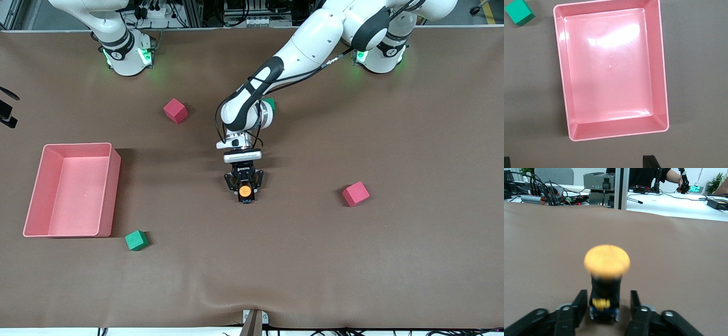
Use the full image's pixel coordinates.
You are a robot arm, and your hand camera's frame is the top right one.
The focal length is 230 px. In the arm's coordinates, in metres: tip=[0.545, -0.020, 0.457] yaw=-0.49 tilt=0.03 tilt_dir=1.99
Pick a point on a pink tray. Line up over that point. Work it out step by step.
Pink tray: at (662, 65)
Going straight down, the gripper lands at: (590, 83)
Offset right in the picture ≈ 0.173 m
Offset up in the picture ≈ 0.050 m
Picture right, in the arm's axes = (cos(yaw), sin(yaw)) = (cos(-0.49), sin(-0.49)) = (0.882, -0.471)
Picture up, in the arm's axes = (-sin(yaw), cos(yaw)) = (0.471, 0.882)
Move = offset right * picture right + offset up * picture up = 0.173 * (0.882, -0.471) + 0.050 * (0.471, 0.882) = (0.176, -0.037) m
New position = tip + move = (0.545, -0.020) + (0.176, -0.037) = (0.721, -0.057) m
Distance to move = sqrt(0.176^2 + (-0.037)^2) = 0.180 m
Lined up already (within 0.02 m)? 0.180 >= 0.02, so no
